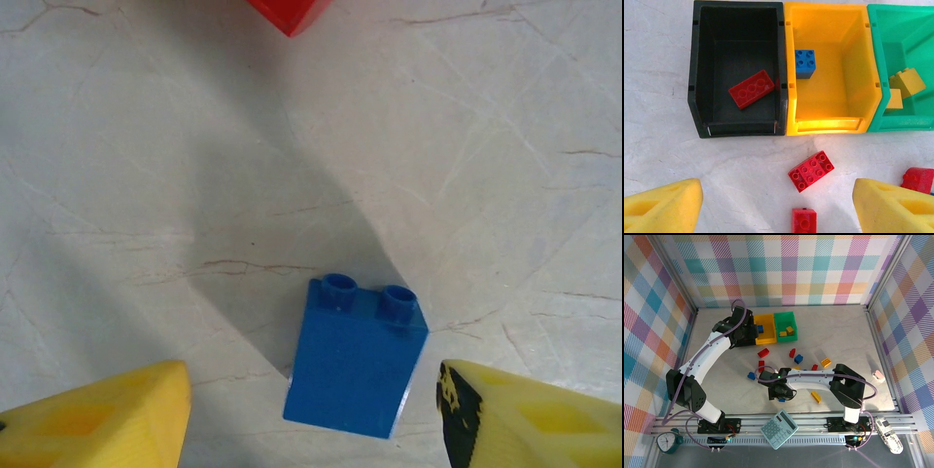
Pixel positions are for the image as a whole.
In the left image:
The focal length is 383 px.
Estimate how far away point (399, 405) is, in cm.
10.5
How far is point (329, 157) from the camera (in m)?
0.096
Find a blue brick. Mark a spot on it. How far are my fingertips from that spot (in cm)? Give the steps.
Where the fingertips would meet: at (312, 380), depth ≈ 9.3 cm
Blue brick: at (355, 358), depth ≈ 10.0 cm
Ahead = object depth − fingertip depth = 10.0 − 9.3 = 0.7 cm
Right of the fingertips ≈ 1.1 cm
Down from the fingertips ≈ -0.3 cm
Straight-line distance = √(ahead² + right² + down²) = √(0.7² + 1.1² + (-0.3)²) = 1.3 cm
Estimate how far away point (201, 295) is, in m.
0.113
